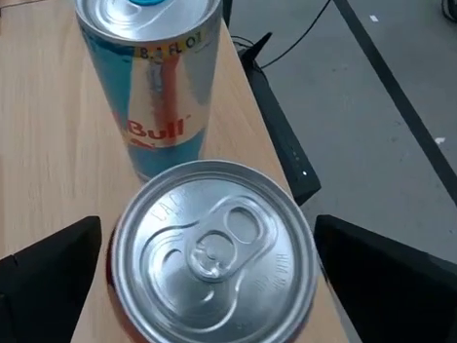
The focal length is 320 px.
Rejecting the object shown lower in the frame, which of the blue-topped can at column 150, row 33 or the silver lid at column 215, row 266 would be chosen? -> the blue-topped can
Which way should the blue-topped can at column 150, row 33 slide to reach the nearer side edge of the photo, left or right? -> left
